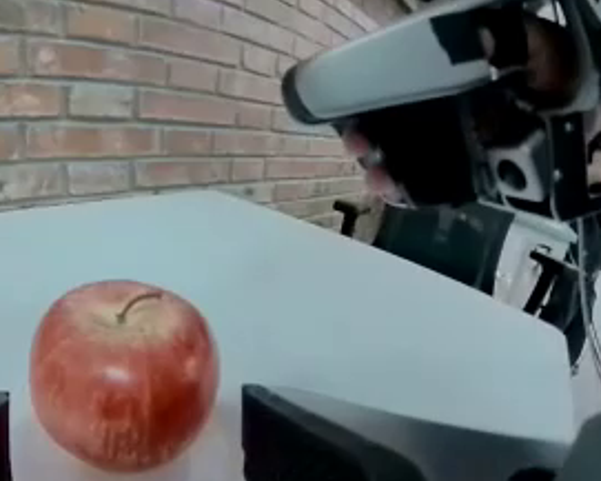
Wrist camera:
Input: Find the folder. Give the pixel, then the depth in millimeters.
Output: no folder in view
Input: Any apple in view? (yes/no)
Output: yes
